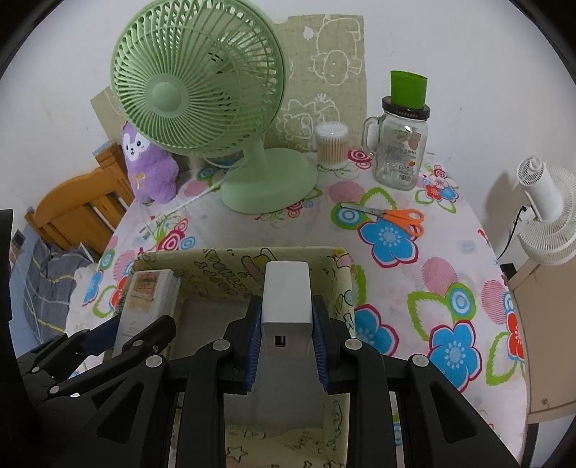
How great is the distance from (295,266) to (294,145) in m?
0.370

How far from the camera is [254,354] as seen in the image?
8.0cm

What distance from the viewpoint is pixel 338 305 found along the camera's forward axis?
137 mm

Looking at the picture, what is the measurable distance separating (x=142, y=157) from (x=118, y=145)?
16.7cm

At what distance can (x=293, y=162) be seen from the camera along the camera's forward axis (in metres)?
0.367

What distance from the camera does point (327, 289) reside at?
18.7cm

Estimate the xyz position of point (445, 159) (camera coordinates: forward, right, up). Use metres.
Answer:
(0.404, 0.386, 0.211)

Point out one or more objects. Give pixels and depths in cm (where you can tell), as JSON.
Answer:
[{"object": "cotton swab tub", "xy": [332, 146], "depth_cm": 33.9}, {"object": "flowered worktop", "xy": [450, 274], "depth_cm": 22.3}, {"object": "green fan", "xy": [202, 108], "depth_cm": 16.8}, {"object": "white charger block", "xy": [287, 299], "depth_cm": 11.5}, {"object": "orange-handled scissors", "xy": [396, 218], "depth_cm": 28.8}, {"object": "glass jar mug", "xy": [400, 155]}]

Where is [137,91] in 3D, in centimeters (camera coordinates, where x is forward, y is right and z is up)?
(15.0, -15.7, 16.3)

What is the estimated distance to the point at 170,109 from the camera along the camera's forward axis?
0.543 feet

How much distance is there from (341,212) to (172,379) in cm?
29.5

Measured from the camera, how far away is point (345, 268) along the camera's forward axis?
0.149 m

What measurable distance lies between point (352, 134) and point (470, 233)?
29.0cm

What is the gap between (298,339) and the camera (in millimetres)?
111

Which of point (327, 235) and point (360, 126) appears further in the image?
point (360, 126)

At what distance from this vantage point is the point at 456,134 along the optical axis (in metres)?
0.346

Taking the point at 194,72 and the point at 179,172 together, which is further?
the point at 179,172

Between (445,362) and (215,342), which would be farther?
(445,362)
